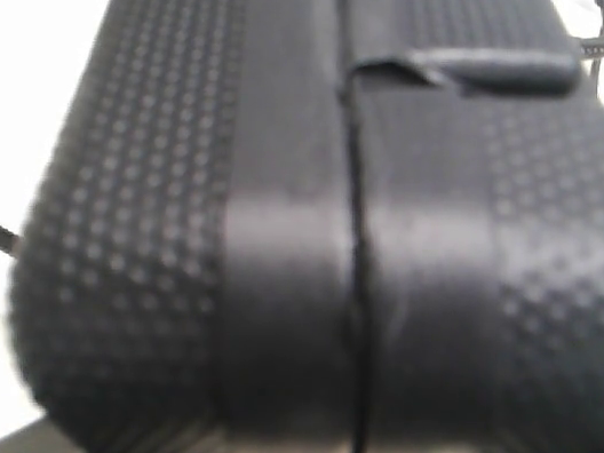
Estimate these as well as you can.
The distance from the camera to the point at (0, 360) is two hundred fifty-three millimetres.
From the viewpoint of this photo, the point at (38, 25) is three hundred seventy-six millimetres away.
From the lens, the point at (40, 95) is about three hundred forty-three millimetres away.
